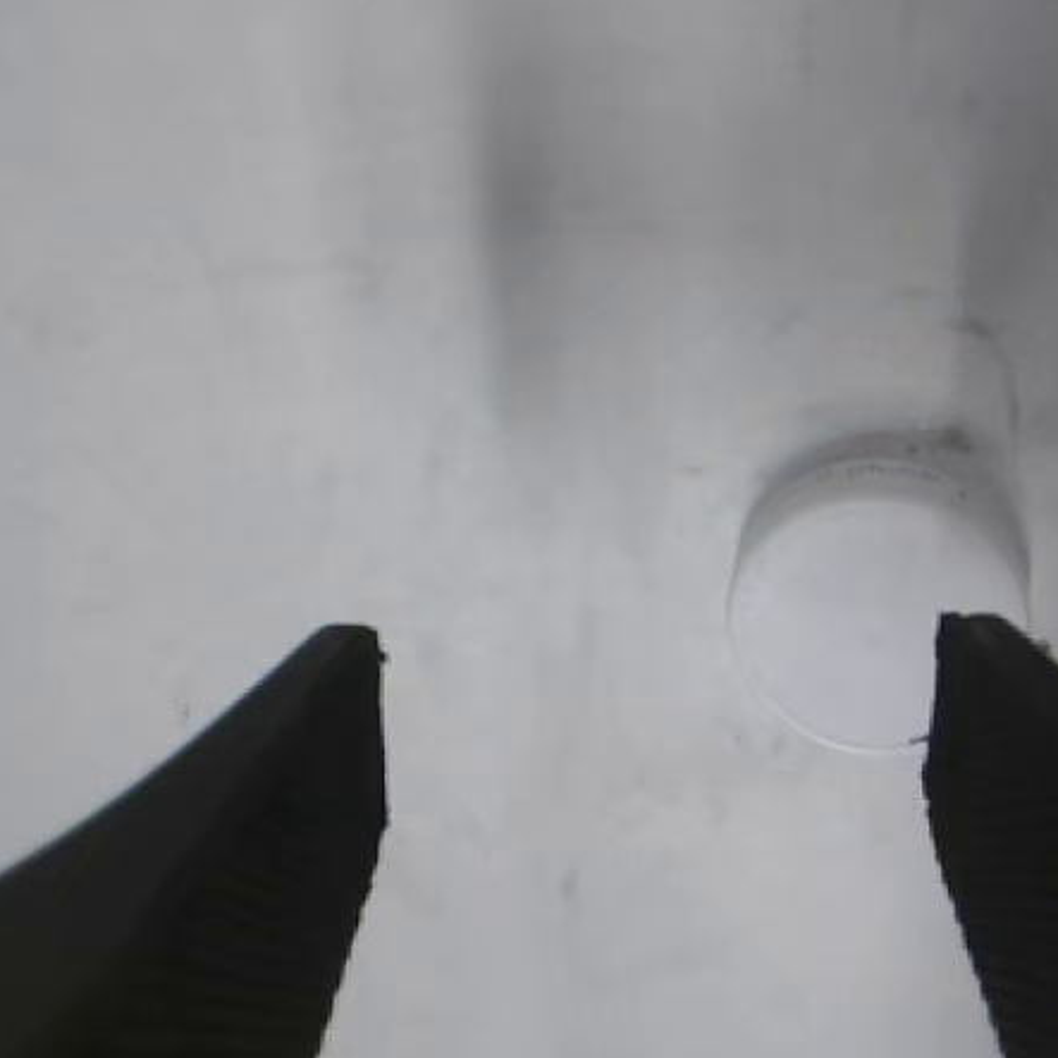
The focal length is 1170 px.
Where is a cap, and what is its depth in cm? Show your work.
Position in the image: (877, 600)
Edge pixels: (763, 704), (984, 457)
Size in pixels = √((984 - 763)² + (704 - 457)²) = 331 px
True size ≈ 4.5 cm
Distance = focal length × true size / size in pixels = 1170 × 4.5 / 331 = 15.9 cm
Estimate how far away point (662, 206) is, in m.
0.147
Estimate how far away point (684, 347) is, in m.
0.153
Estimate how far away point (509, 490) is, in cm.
16.5
